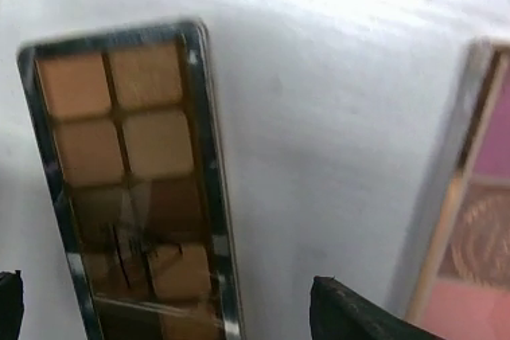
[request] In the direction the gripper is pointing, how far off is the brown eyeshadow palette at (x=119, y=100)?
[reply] 43 mm
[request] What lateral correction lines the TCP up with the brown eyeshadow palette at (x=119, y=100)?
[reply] Left by 13 mm
